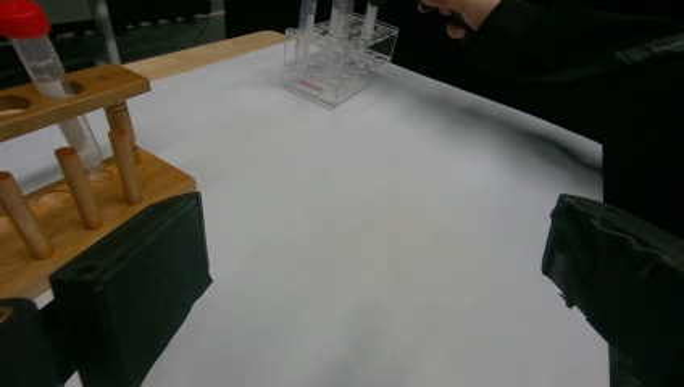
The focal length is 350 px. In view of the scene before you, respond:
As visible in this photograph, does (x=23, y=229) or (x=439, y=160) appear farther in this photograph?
(x=439, y=160)

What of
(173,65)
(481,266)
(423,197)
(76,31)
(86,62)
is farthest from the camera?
(76,31)

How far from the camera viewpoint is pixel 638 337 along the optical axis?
6.5 cm

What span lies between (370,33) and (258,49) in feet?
0.701

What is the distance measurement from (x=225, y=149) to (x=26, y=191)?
0.489 ft

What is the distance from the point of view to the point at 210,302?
21.4 centimetres

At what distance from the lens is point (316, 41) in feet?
1.342

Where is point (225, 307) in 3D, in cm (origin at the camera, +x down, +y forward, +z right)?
(6.9, 21.4, -7.2)

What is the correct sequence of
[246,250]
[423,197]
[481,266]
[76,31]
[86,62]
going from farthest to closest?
[76,31] → [86,62] → [423,197] → [481,266] → [246,250]

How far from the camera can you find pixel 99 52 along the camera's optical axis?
1.740 meters

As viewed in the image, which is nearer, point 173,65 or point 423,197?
point 423,197

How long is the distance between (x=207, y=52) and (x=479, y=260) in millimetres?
501

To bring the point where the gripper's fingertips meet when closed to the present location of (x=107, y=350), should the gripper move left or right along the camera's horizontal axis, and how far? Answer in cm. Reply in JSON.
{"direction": "left", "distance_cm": 4.9}

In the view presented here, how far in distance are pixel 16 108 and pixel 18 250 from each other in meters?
0.081

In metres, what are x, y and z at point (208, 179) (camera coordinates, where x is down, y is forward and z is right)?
(-0.012, 0.298, -0.113)

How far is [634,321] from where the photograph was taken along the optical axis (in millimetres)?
65

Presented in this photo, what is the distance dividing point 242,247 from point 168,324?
18.1cm

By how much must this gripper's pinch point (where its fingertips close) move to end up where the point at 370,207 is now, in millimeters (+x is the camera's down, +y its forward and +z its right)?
(4, 193, 15)

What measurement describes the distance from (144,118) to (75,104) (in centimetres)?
15.6

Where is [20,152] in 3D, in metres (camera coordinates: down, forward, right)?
(-0.034, 0.283, -0.262)

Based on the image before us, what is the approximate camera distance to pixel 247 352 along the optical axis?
0.196 metres

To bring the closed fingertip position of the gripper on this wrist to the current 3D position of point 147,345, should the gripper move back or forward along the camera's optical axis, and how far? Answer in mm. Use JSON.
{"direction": "back", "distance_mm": 47}

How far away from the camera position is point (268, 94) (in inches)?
17.07

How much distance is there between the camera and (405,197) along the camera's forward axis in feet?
1.067

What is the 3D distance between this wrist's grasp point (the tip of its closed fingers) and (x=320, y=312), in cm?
13.1

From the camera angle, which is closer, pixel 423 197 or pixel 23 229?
pixel 23 229

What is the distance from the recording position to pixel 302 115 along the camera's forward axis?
0.409m
